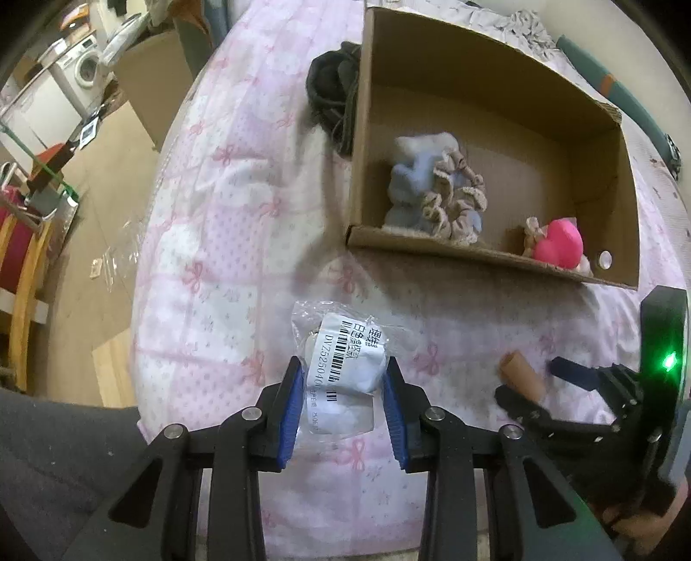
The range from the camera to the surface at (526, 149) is 21.6 cm.
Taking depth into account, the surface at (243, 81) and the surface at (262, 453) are 37.8 cm apart.
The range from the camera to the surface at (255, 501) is 4.8 cm.
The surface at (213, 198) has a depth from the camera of 20.8 cm.
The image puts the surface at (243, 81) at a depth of 24.1 cm.
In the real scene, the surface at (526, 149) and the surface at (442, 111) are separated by 10.9 cm, point to point.
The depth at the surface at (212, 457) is 6.1 cm.
